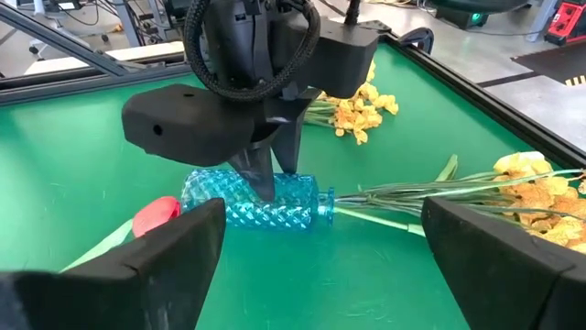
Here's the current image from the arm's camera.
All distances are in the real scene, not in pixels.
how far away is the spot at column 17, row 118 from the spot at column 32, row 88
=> Looks like 6.8 cm.
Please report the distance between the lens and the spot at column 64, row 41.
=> I'd estimate 46.7 cm.
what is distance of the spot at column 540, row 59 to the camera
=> Approximately 228.6 cm.
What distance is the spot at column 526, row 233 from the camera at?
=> Its depth is about 7.4 cm.
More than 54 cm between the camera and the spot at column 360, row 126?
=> No
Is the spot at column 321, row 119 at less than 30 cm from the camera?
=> No
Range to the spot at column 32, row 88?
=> About 49.4 cm from the camera.
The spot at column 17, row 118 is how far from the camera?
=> Looks like 45.7 cm.
